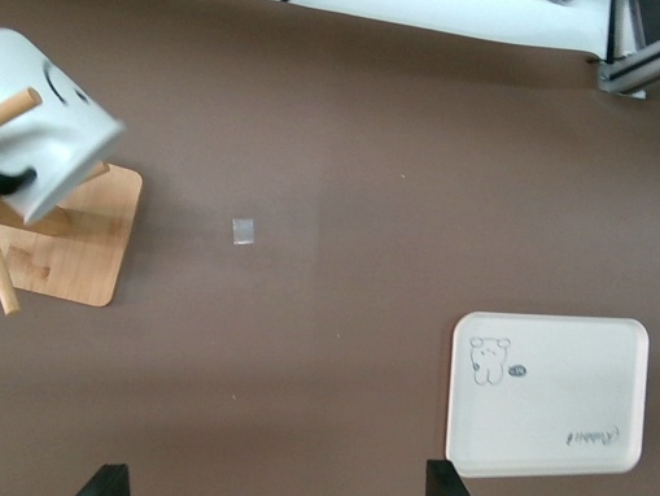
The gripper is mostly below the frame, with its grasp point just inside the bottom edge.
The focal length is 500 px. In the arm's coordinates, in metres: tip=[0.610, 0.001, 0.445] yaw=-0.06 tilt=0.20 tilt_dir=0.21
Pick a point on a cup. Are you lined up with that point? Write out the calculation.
Cup: pixel (17, 121)
Spot straight below the gripper: (232, 323)
Gap right in the image ≈ -0.126 m
Gap up in the image ≈ 0.151 m
Image right, in the arm's axes = (cos(yaw), sin(yaw)) = (cos(-0.06), sin(-0.06)) = (0.998, -0.060)
Image up, in the arm's axes = (-sin(yaw), cos(yaw)) = (0.060, 0.998)
Move = gap right × image right + gap up × image up = -0.126 × (0.998, -0.060) + 0.151 × (0.060, 0.998) = (-0.117, 0.158) m
New position = tip + move = (0.610, 0.001) + (-0.117, 0.158) = (0.493, 0.159) m
Length of the move = √((-0.117)² + 0.158²) = 0.197 m
Lined up (within 0.02 m)? 0.197 ≥ 0.02, so no
